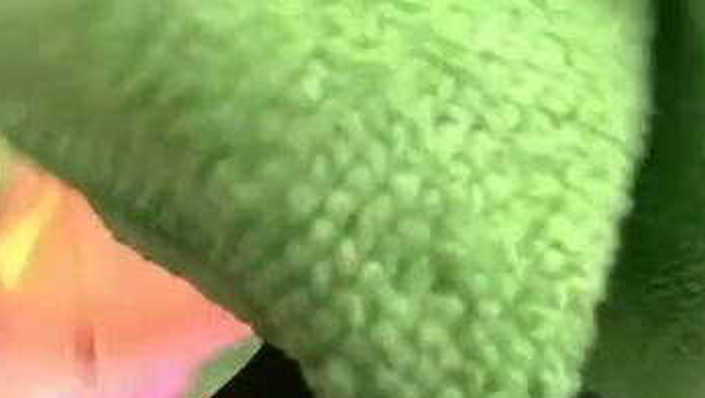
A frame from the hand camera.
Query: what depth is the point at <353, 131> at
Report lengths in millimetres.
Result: The point at <353, 131> sits 67 millimetres from the camera.
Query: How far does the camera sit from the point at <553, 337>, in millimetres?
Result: The camera sees the point at <553, 337> at a depth of 67 millimetres.
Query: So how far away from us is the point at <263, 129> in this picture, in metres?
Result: From the lens, the point at <263, 129> is about 0.065 metres away.
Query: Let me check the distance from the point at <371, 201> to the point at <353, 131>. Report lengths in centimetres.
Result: distance from the point at <371, 201> to the point at <353, 131> is roughly 0.7 centimetres
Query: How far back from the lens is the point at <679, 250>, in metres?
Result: The depth of the point at <679, 250> is 0.099 metres.
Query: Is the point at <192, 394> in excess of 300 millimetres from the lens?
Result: yes
